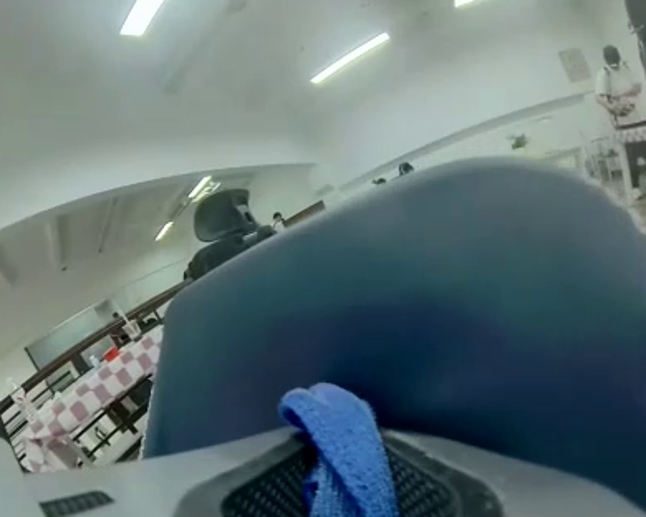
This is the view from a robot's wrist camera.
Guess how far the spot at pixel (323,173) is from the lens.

529.3cm

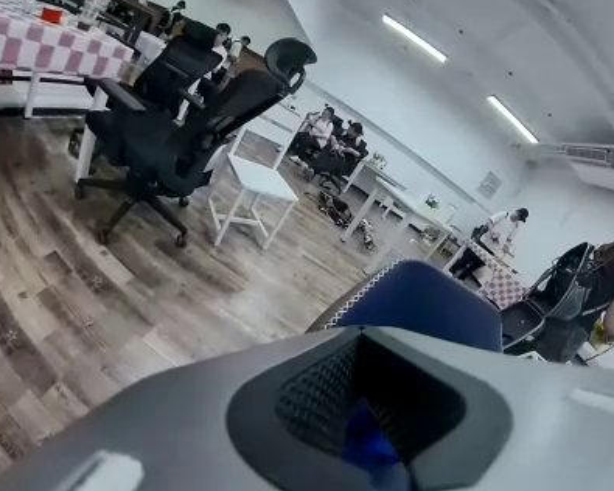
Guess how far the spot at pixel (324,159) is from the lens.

346.4cm

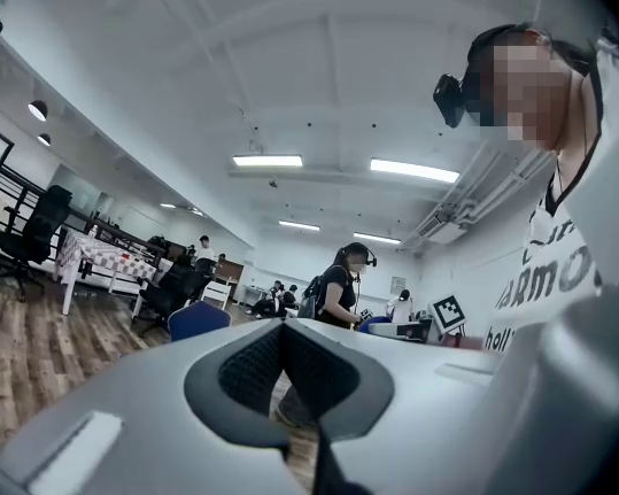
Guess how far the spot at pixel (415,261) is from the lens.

553.4cm

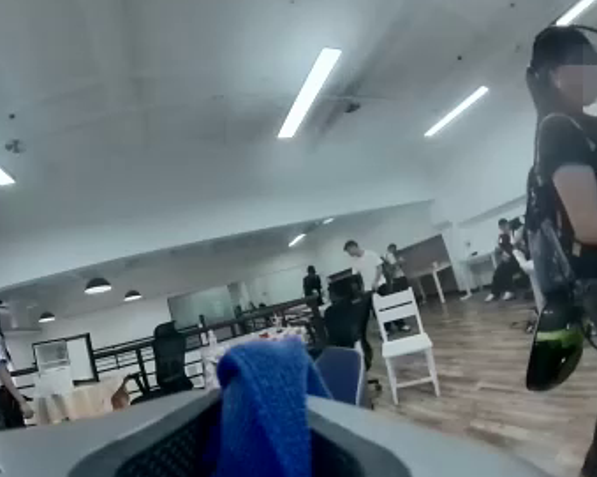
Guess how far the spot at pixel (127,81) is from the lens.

235.8cm

